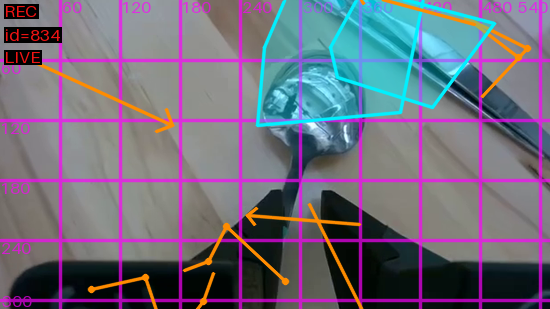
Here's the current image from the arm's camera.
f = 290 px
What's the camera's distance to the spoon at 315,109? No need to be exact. 10 centimetres
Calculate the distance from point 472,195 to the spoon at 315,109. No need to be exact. 7 centimetres
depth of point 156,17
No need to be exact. 12 centimetres
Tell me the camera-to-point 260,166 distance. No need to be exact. 11 centimetres
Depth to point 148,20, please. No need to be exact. 12 centimetres
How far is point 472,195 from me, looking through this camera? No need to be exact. 11 centimetres
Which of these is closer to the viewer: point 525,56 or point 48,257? Point 48,257
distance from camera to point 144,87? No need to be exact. 11 centimetres
